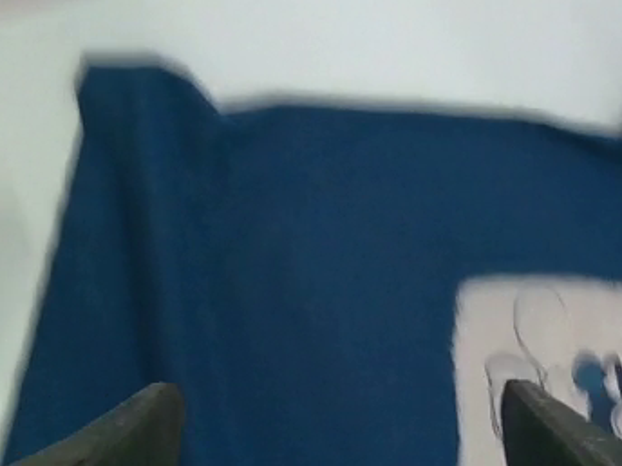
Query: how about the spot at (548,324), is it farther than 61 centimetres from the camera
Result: no
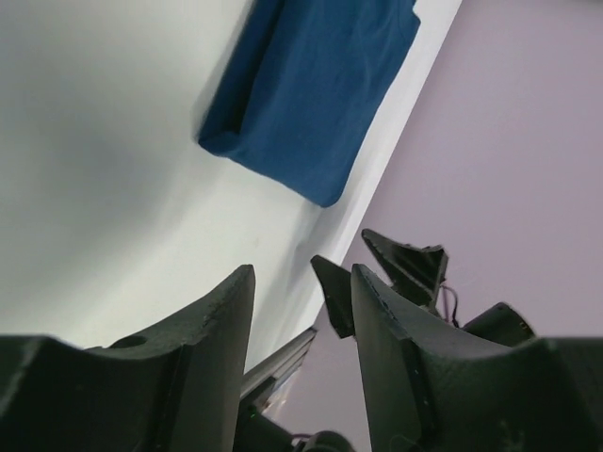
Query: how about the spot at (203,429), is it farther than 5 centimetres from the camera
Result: yes
